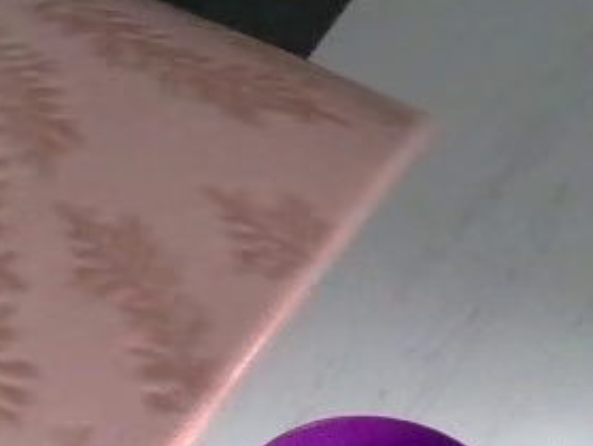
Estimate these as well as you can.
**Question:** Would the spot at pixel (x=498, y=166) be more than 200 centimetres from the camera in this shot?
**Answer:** no

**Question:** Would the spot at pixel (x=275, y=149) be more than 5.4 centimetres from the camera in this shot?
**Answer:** yes

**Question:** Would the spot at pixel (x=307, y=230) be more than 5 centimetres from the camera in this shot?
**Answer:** yes

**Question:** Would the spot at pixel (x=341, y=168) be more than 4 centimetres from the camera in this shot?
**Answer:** yes

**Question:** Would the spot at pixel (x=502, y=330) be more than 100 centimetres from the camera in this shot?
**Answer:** no

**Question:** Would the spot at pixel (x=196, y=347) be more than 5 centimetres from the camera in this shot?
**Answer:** yes

